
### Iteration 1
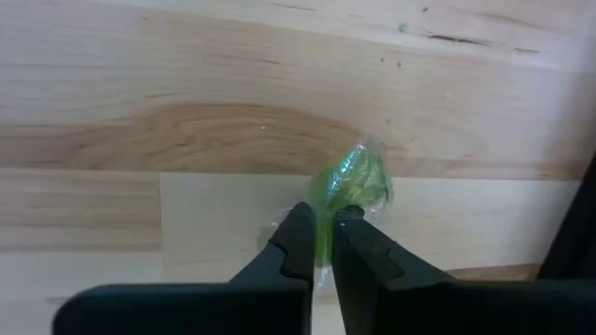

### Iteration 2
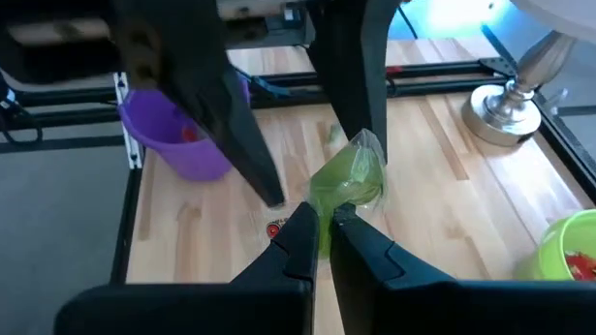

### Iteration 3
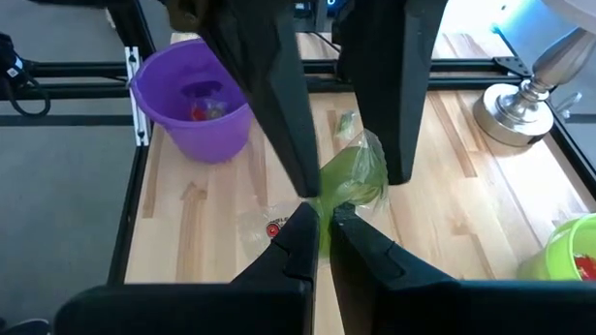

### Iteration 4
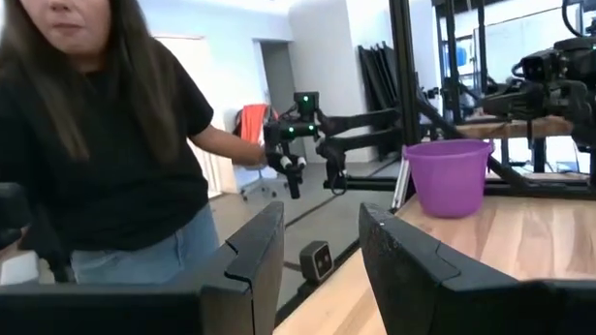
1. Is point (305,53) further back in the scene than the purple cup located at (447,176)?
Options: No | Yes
Yes
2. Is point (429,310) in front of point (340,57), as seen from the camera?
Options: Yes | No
Yes
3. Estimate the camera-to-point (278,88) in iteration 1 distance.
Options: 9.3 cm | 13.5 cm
9.3 cm
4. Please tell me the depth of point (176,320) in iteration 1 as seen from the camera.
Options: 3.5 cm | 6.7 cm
3.5 cm
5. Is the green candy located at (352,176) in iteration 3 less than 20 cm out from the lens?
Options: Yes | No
Yes
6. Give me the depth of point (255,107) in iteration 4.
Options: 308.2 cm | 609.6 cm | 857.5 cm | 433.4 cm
433.4 cm
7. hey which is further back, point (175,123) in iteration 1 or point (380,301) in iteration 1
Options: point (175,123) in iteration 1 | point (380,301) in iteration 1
point (175,123) in iteration 1
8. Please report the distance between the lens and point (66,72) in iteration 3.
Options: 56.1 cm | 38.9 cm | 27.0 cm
56.1 cm
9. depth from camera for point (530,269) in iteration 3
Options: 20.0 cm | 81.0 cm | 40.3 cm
40.3 cm
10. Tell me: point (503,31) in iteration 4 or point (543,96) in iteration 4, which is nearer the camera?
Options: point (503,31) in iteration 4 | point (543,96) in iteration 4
point (543,96) in iteration 4
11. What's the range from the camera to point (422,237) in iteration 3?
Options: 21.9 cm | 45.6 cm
45.6 cm
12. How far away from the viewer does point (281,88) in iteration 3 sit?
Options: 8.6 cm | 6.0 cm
8.6 cm
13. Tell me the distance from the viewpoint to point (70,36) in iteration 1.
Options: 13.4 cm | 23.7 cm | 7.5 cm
7.5 cm
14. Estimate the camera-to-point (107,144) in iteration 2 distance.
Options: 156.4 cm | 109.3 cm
156.4 cm
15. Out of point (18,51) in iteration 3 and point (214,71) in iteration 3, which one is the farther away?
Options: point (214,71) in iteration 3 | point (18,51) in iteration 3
point (18,51) in iteration 3
